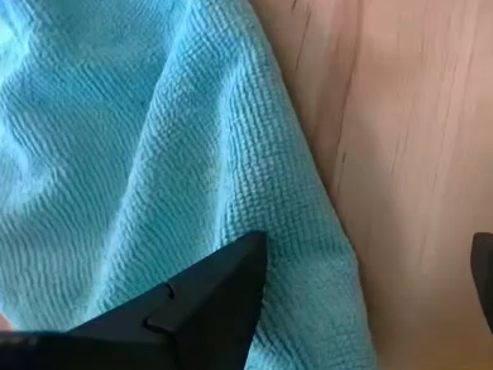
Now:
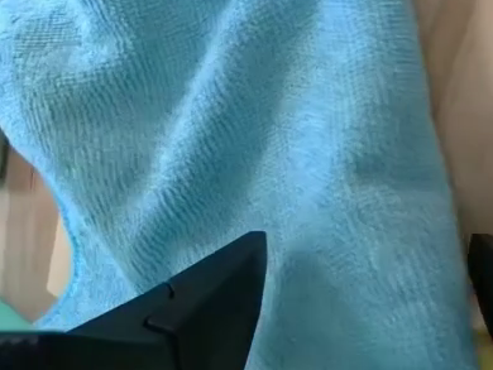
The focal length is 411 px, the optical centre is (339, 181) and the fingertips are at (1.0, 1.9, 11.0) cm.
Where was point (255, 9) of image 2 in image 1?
[163, 124]
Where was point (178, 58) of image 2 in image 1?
[108, 178]
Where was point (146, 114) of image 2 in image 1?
[85, 232]
